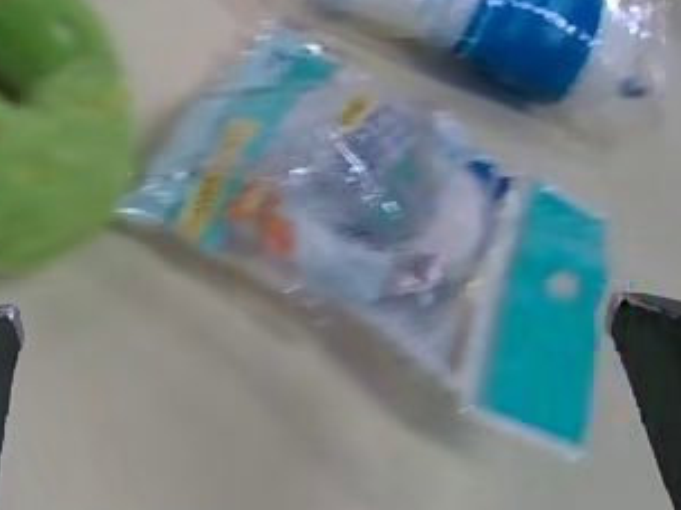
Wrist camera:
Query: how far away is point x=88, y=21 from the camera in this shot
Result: Looks like 156 mm.
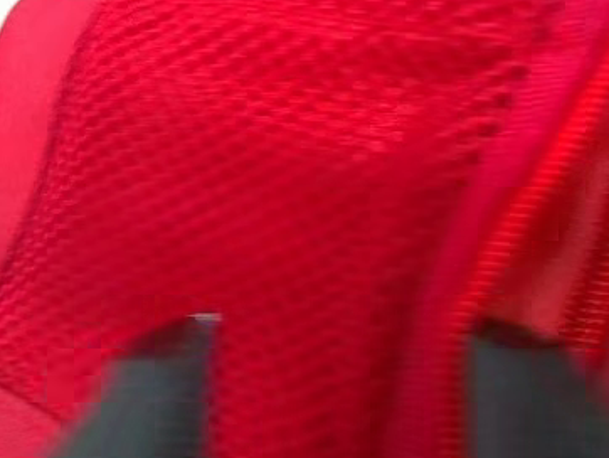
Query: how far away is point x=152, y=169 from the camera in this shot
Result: Looks like 125 mm.
